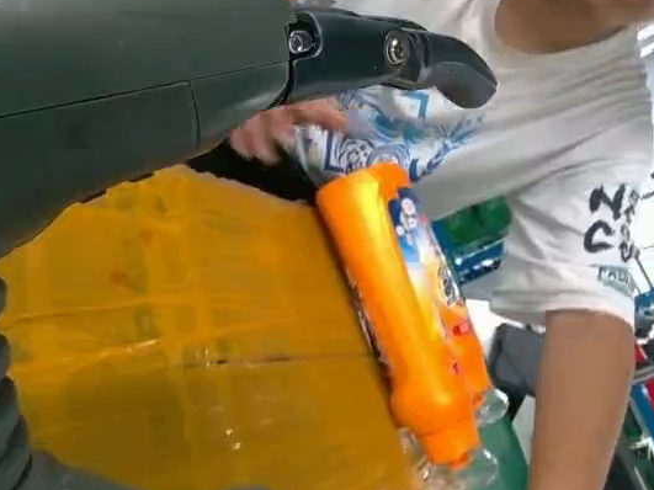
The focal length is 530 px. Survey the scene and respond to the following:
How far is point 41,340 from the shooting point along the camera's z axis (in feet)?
0.741

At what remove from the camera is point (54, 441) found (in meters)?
0.214

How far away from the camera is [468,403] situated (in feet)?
1.272

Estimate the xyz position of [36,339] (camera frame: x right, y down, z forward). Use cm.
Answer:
(-11.8, 3.8, 22.4)

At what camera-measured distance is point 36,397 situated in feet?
0.707

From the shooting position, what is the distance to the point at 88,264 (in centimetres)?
25.9

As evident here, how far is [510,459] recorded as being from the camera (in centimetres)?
55.7

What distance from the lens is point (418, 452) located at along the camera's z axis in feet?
1.346

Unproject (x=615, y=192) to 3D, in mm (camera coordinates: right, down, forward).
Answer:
(248, -45, 435)

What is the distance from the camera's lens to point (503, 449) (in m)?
0.551

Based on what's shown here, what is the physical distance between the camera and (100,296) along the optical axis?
0.256 metres

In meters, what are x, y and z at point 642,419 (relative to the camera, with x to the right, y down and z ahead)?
(0.865, 0.479, 1.390)
